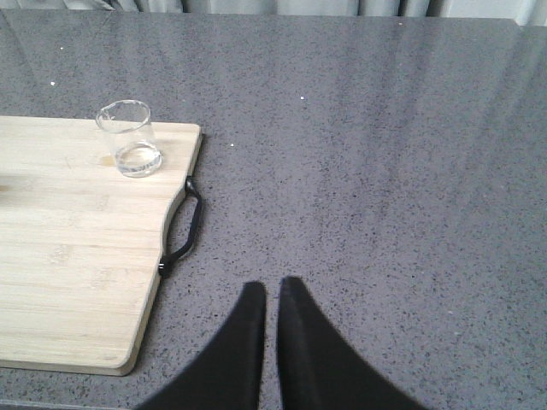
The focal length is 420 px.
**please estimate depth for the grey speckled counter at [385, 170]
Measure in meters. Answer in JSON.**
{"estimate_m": 0.447}

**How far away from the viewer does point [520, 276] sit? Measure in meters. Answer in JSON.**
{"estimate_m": 0.355}

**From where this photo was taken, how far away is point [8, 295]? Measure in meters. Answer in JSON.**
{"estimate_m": 0.326}

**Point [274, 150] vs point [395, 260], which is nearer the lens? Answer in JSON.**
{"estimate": "point [395, 260]"}

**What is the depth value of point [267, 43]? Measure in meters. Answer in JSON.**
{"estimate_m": 0.645}

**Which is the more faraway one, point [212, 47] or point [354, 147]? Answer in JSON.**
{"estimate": "point [212, 47]"}

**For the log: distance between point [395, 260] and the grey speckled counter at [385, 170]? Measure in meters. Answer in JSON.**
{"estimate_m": 0.116}

